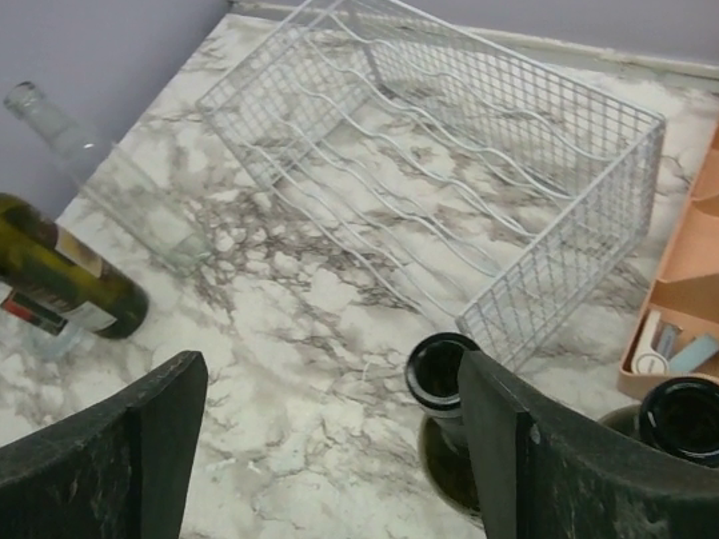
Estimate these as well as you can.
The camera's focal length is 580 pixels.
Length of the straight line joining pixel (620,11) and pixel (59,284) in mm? approx. 622 mm
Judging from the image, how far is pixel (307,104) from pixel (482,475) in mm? approx. 680 mm
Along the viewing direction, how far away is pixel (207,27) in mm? approx. 955 mm
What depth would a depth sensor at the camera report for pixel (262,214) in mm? approx. 678 mm
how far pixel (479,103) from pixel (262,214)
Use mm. approx. 277 mm
